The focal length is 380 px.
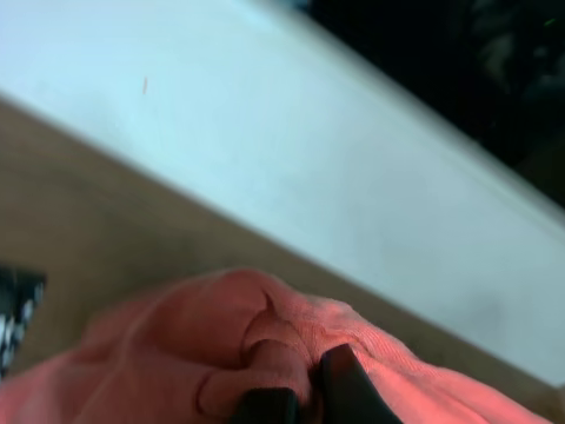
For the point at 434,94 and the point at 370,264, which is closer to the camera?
the point at 434,94

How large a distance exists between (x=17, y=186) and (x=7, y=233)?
0.088 m

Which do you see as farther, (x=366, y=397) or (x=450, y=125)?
(x=450, y=125)

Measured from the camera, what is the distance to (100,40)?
0.582 metres

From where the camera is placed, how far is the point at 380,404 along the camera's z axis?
0.057 metres

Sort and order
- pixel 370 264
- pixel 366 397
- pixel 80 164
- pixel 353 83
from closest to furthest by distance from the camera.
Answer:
1. pixel 366 397
2. pixel 353 83
3. pixel 80 164
4. pixel 370 264

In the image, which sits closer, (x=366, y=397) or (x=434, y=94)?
(x=366, y=397)

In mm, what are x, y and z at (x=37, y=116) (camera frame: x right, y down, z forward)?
(-428, -168, 696)

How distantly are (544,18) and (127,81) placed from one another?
0.633 m

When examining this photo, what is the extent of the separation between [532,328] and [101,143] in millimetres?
1009

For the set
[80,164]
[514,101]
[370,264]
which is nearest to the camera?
[514,101]

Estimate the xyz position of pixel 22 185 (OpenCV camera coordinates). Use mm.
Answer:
(-399, -41, 616)

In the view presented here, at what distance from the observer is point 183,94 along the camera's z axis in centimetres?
61.3

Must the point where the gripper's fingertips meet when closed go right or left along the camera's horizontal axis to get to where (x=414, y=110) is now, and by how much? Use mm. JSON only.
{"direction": "right", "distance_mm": 196}

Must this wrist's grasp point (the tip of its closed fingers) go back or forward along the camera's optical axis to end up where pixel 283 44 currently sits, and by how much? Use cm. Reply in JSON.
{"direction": "forward", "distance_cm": 44.0}

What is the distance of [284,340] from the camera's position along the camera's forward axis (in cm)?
8.4

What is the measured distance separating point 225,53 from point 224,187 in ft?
0.809

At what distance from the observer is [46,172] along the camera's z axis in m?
0.648

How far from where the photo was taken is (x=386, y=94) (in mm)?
559

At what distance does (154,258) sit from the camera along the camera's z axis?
2.128ft

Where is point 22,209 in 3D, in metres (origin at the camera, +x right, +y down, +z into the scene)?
(-0.384, -0.004, 0.592)

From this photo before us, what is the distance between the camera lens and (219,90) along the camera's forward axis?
1.953 ft

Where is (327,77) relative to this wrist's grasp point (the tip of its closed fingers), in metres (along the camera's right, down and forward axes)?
(0.061, -0.230, 0.458)

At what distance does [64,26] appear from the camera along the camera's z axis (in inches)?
22.77

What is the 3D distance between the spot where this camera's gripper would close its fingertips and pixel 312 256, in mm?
712

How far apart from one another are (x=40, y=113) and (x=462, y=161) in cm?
72.2

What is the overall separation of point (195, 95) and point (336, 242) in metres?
0.376
